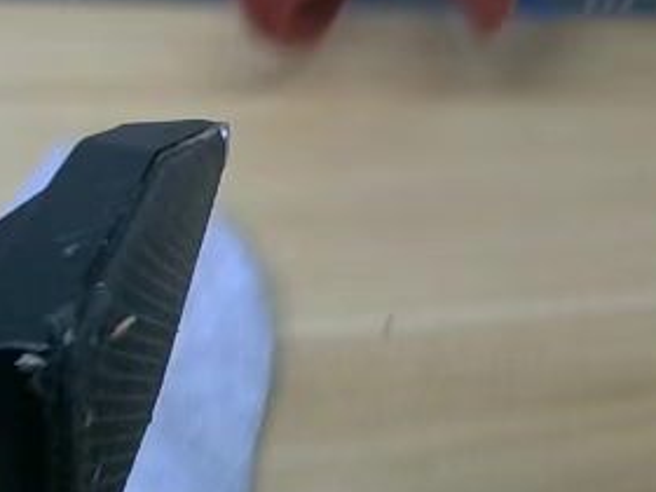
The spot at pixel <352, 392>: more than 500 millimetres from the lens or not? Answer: No.
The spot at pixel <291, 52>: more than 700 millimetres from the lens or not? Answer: No.
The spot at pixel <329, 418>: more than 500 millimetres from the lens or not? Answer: No.
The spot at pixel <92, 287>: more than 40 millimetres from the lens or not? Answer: Yes.
